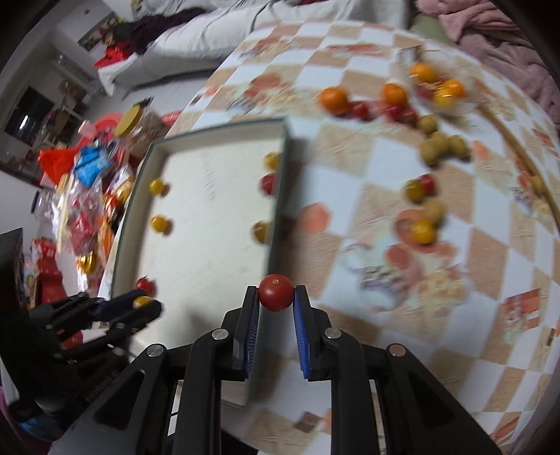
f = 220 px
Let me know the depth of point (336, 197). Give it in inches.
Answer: Roughly 8.0 in
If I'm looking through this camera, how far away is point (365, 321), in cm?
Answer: Roughly 17.1 cm
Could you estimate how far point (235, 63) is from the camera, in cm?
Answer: Roughly 31.4 cm
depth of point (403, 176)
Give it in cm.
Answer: Roughly 18.7 cm
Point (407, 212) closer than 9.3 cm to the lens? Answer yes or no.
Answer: No
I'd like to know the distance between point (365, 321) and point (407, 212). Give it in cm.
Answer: Roughly 11.1 cm
